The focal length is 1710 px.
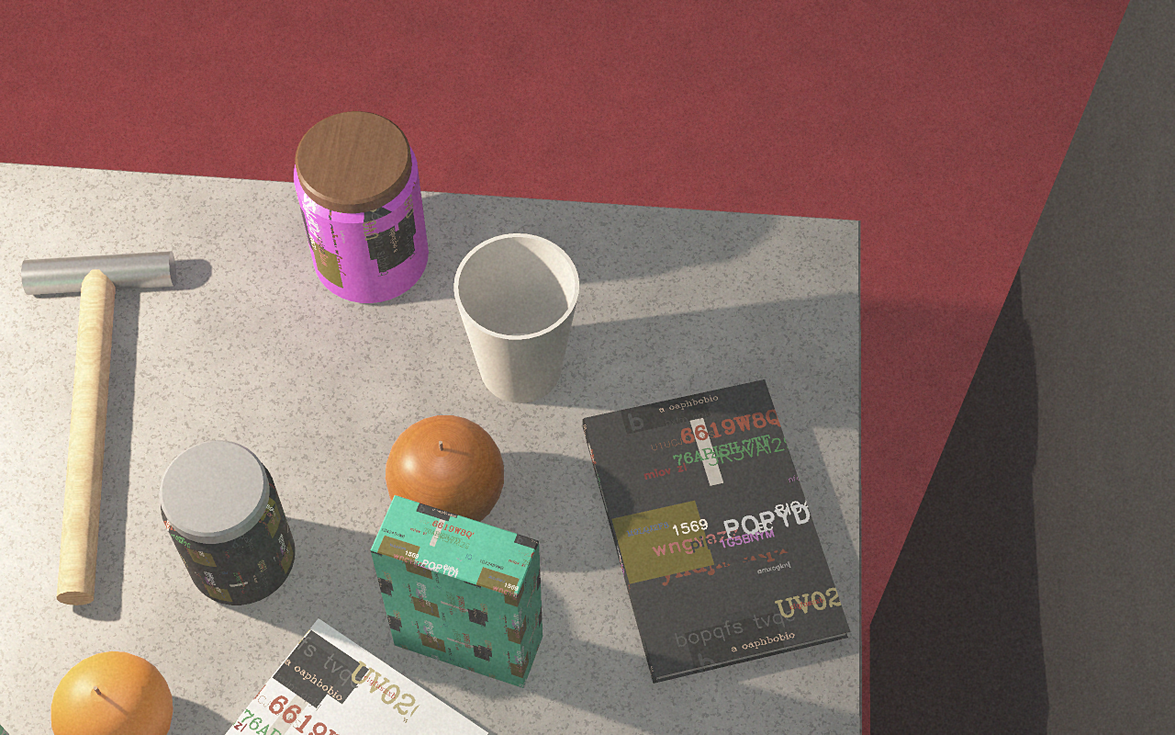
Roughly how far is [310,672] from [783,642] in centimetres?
31.7

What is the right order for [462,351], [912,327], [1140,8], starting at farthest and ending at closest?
1. [912,327]
2. [462,351]
3. [1140,8]

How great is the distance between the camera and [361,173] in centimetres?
120.2

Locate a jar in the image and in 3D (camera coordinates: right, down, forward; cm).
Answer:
[227,522], at (-22.8, 9.8, 108.6)

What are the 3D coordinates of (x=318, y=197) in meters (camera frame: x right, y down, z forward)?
(-0.188, -0.119, 1.195)

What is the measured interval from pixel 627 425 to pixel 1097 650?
0.358 metres

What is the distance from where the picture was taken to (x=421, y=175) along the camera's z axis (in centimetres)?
243.9

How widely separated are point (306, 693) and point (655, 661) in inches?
9.18

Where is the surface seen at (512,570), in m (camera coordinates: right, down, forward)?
(-0.045, 0.121, 1.022)

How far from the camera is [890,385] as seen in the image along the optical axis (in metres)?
2.276

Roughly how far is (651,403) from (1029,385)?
1.022 ft

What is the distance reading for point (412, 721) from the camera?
112.1cm

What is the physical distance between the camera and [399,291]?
1.297 metres

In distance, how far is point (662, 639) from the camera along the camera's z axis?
1.160 m

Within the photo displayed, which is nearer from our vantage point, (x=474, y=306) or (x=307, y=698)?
(x=307, y=698)

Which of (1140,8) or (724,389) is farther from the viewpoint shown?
(724,389)

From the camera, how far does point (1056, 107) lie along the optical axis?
2509 millimetres

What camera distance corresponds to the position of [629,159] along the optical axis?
245.6 cm
